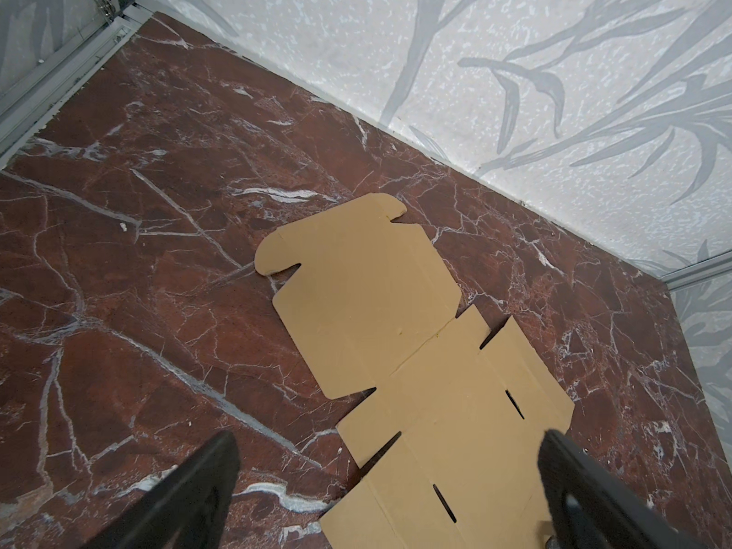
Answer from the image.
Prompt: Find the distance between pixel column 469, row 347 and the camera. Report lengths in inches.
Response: Somewhere near 15.9 in.

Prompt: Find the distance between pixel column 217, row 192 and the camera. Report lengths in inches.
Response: Somewhere near 14.1 in.

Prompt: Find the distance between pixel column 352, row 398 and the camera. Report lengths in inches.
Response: Somewhere near 12.8 in.

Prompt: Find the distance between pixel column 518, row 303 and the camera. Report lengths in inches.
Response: Somewhere near 18.7 in.

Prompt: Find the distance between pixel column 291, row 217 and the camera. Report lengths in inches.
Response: Somewhere near 14.9 in.

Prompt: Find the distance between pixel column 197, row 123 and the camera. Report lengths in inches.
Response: Somewhere near 15.0 in.

